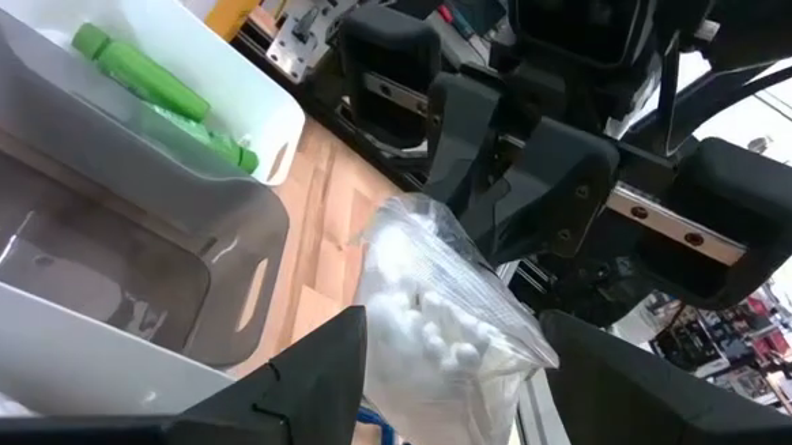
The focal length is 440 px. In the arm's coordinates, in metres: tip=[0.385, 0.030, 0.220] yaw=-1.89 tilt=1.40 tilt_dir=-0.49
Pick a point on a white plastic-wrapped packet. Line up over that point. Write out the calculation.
White plastic-wrapped packet: pixel (457, 344)
Spot straight below the gripper: (455, 326)
Gap right in the image: about -0.002 m
Gap up in the image: about -0.008 m
Image right, in the arm's axes = (cos(yaw), sin(yaw)) = (cos(-1.89), sin(-1.89)) = (-0.314, -0.949)
Image up, in the arm's axes = (-sin(yaw), cos(yaw)) = (0.949, -0.314)
Move = gap right * image right + gap up * image up = -0.002 * (-0.314, -0.949) + (-0.008) * (0.949, -0.314) = (-0.007, 0.004) m
Target = tip + move = (0.385, 0.030) + (-0.007, 0.004) = (0.378, 0.034) m
Distance to move = sqrt((-0.007)^2 + 0.004^2) = 0.008 m
Lined up to begin with (within 0.02 m)? 0.008 < 0.02, so yes
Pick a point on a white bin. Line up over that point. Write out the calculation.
White bin: pixel (257, 114)
Spot straight below the gripper: (455, 326)
Gap right in the image: about -0.081 m
Gap up in the image: about 0.315 m
Image right, in the arm's axes = (cos(yaw), sin(yaw)) = (cos(-1.89), sin(-1.89)) = (-0.314, -0.949)
Image up, in the arm's axes = (-sin(yaw), cos(yaw)) = (0.949, -0.314)
Move = gap right * image right + gap up * image up = -0.081 * (-0.314, -0.949) + 0.315 * (0.949, -0.314) = (0.324, -0.022) m
Target = tip + move = (0.385, 0.030) + (0.324, -0.022) = (0.709, 0.008) m
Distance to move = sqrt(0.324^2 + (-0.022)^2) = 0.325 m
Lined up to begin with (within 0.02 m)? 0.325 >= 0.02, so no
